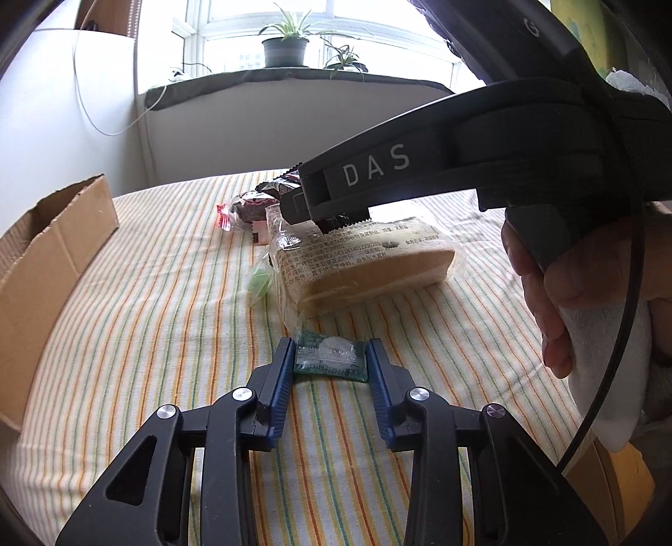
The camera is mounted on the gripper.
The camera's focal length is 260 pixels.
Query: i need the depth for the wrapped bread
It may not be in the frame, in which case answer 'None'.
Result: Depth: 13.8 centimetres.
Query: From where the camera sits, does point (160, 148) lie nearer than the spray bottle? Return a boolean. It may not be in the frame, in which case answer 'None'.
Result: None
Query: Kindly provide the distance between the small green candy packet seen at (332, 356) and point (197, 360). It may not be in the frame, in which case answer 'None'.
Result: Somewhere around 7.1 centimetres.
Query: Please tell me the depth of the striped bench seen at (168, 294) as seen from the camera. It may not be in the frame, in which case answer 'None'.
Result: Close to 15.2 centimetres.
